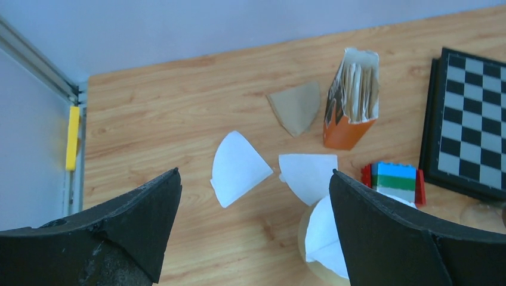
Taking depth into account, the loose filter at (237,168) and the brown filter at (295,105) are 183 mm apart.
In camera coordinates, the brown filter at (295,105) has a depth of 551 mm.
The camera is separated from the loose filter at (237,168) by 497 mm.
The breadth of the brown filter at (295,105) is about 98 mm.
